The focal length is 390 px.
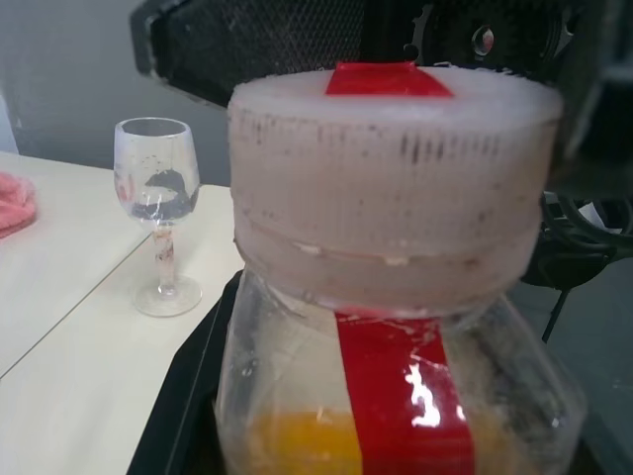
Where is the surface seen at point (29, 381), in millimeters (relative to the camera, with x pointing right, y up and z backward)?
(-217, -108, -291)

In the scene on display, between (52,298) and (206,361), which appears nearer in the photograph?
(206,361)

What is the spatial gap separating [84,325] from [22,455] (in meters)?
0.120

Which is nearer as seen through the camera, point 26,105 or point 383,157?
point 383,157

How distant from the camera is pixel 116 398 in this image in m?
0.286

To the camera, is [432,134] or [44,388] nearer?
[432,134]

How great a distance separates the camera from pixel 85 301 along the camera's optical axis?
373 mm

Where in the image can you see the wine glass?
[157, 212]

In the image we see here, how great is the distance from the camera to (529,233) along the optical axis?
0.063m

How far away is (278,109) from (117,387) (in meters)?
0.305

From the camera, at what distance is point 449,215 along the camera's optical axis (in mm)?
65

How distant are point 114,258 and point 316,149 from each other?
440mm

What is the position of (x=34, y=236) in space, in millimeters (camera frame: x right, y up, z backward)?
(-339, 4, -463)

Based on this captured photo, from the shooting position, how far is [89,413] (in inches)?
10.80

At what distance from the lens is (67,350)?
0.319 m

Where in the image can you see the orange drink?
(296, 441)

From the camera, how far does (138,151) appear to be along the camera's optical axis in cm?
30.2

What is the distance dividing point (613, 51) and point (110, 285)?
0.434 meters

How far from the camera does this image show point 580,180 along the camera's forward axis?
0.055 metres
